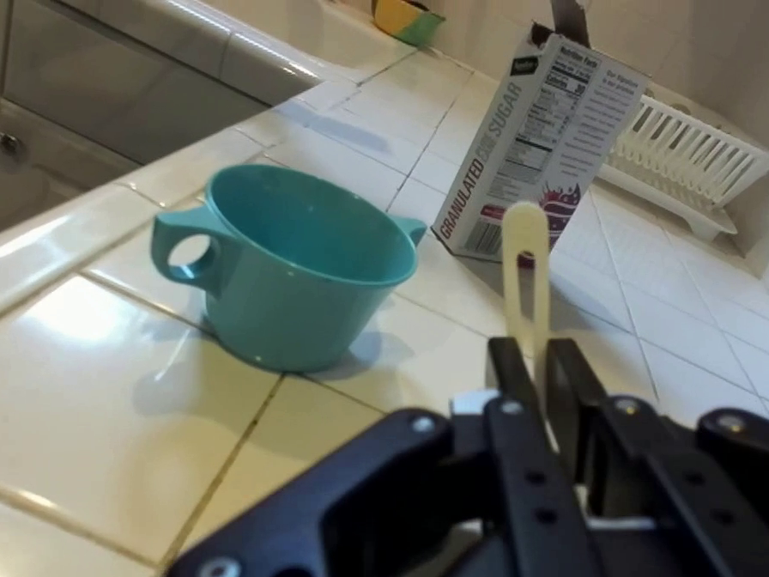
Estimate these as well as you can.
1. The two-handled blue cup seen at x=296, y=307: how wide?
The two-handled blue cup seen at x=296, y=307 is approximately 9 centimetres in width.
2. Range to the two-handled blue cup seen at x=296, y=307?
The two-handled blue cup seen at x=296, y=307 appears at a camera distance of 25 centimetres.
